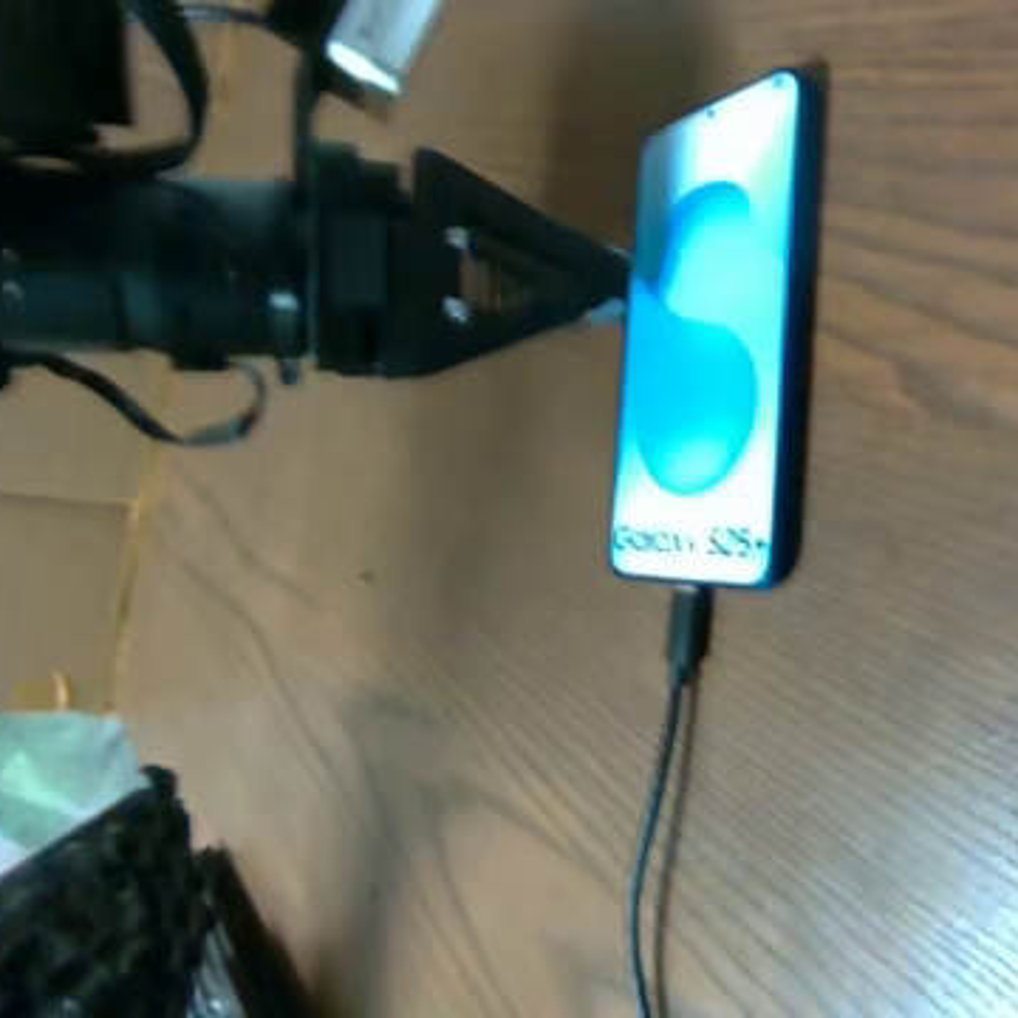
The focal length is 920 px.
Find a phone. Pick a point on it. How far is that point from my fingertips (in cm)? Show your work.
Where the fingertips would meet: pixel (580, 842), depth ≈ 9.5 cm
Phone: pixel (708, 496), depth ≈ 28.1 cm
Forward = object depth - fingertip depth = 28.1 - 9.5 = 18.6 cm
Right of the fingertips ≈ 3.9 cm
Down from the fingertips ≈ -3.7 cm
Total distance = √(forward² + right² + down²) = √(18.6² + 3.9² + (-3.7)²) = 19.4 cm
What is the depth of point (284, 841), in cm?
53.1
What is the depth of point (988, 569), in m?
0.22
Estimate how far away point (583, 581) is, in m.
0.34
